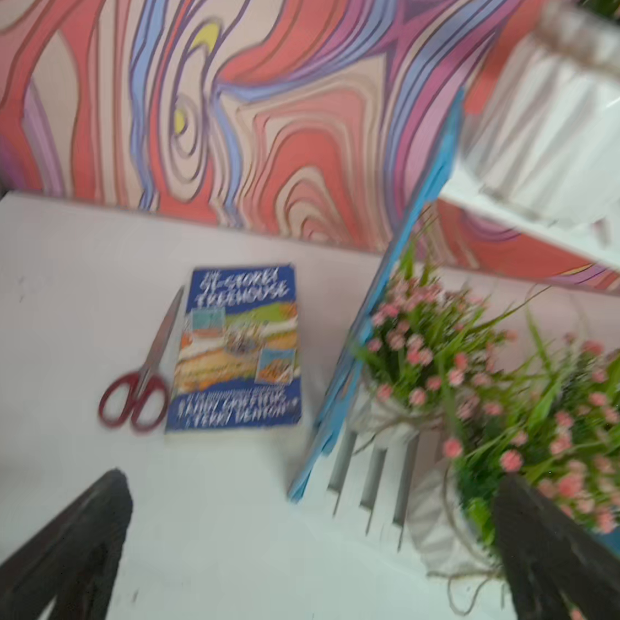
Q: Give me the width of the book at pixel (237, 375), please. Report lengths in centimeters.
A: The estimated width of the book at pixel (237, 375) is 12.9cm.
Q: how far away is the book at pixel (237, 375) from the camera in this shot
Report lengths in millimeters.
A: The book at pixel (237, 375) lies at roughly 386mm from the camera.
